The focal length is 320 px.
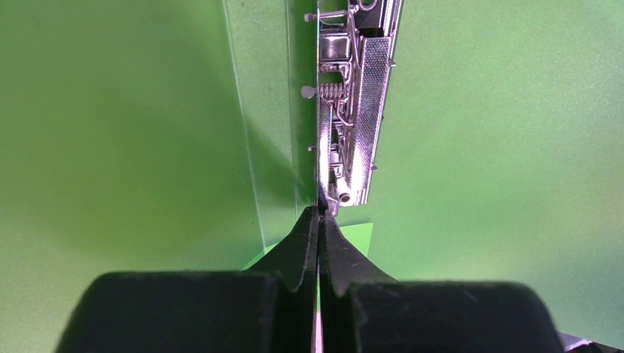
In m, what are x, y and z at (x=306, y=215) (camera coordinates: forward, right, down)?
(0.133, -0.005, 0.016)

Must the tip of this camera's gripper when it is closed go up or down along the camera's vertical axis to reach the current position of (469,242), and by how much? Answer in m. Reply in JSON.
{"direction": "down", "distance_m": 0.029}

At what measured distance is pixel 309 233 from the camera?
11.0cm

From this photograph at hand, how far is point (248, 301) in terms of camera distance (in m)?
0.032

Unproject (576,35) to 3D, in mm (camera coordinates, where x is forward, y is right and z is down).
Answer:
(134, 110, -60)

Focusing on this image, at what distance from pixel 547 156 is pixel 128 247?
0.757ft

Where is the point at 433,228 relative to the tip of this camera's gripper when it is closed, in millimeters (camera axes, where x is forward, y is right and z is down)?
(56, 75, 14)

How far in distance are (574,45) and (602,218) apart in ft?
0.721

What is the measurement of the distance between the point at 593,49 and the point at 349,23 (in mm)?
121

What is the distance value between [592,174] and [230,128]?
248 mm

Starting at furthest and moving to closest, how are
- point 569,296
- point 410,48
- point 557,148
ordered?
point 569,296
point 557,148
point 410,48

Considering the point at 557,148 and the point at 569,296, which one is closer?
the point at 557,148

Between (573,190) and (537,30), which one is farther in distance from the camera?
(573,190)

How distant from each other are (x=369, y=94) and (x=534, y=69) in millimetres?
82

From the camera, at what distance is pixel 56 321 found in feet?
0.516

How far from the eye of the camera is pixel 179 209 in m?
0.133

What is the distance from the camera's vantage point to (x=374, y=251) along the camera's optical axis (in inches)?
7.96

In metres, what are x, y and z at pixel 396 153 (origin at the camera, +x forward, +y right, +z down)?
(0.149, 0.037, -0.011)

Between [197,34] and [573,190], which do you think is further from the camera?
[573,190]

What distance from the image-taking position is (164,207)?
0.425ft

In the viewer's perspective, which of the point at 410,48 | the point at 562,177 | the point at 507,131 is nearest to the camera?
the point at 410,48

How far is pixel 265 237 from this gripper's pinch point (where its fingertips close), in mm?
31

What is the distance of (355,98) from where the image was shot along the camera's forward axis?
11.8 centimetres

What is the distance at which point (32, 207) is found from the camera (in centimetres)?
11.3

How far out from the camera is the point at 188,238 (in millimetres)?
146

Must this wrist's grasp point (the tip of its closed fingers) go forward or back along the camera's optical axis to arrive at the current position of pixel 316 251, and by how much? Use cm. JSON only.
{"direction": "back", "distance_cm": 5.3}

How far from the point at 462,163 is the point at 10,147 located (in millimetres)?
186
